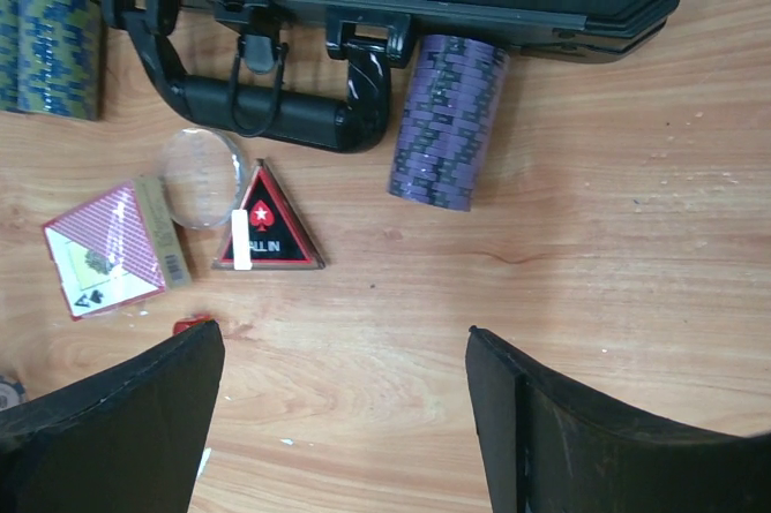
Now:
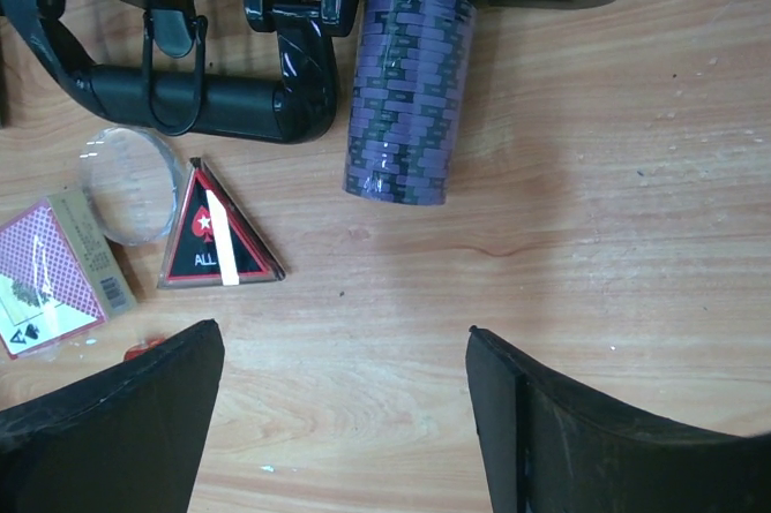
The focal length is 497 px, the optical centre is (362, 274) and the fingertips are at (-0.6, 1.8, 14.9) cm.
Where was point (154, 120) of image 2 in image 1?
[233, 123]
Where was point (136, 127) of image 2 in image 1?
[213, 129]
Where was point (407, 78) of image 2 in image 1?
[449, 105]
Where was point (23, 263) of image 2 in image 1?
[99, 235]
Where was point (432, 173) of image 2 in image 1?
[462, 184]
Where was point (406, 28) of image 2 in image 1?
[452, 66]
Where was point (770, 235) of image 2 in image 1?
[742, 262]
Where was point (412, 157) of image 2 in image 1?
[447, 168]
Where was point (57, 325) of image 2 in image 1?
[121, 292]
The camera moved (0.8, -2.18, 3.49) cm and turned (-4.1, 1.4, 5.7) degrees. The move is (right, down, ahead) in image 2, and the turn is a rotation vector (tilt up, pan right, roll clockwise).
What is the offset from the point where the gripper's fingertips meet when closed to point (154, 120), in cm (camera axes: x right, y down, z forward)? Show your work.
Match in image 1: (233, 123)
Lens distortion: small
Without the rotation = (233, 123) rotated by (4.1, -1.4, -5.7) degrees = (200, 97)
Disparity in x = 200 - 154 = 46 px
Pixels from centre = 200 - 362 = -162 px
Depth = (focal length * move right - pixels from centre * move ahead) / disparity = (497 * 0.8 - (-162) * 3.49) / 46 = (397.6 - (-565.38)) / 46 = 962.98 / 46 = 20.9 cm
Right of the camera = (x - centre x) * depth / focal length = (154 - 362) * 20.9 / 497 = -8.7 cm
Down from the camera = (y - centre y) * depth / focal length = (120 - 274) * 20.9 / 497 = -6.5 cm
Offset = (right, down, depth) - fingertips = (-8.7, -6.5, 20.9) - (-0.6, 1.8, 14.9) = (-8.1, -8.3, 6.0) cm
Would closing now pinch that exact spot? no
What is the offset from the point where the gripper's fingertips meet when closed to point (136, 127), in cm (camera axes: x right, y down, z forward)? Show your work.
Match in image 1: (213, 129)
Lens distortion: small
Without the rotation = (213, 129) rotated by (4.1, -1.4, -5.7) degrees = (180, 105)
Disparity in x = 180 - 136 = 44 px
Pixels from centre = 180 - 362 = -182 px
Depth = (focal length * move right - pixels from centre * move ahead) / disparity = (497 * 0.8 - (-182) * 3.49) / 44 = (397.6 - (-635.18)) / 44 = 1032.78 / 44 = 23.5 cm
Right of the camera = (x - centre x) * depth / focal length = (136 - 362) * 23.5 / 497 = -10.7 cm
Down from the camera = (y - centre y) * depth / focal length = (127 - 274) * 23.5 / 497 = -7.0 cm
Offset = (right, down, depth) - fingertips = (-10.7, -7.0, 23.5) - (-0.6, 1.8, 14.9) = (-10.1, -8.8, 8.6) cm
Would closing now pinch that exact spot? no
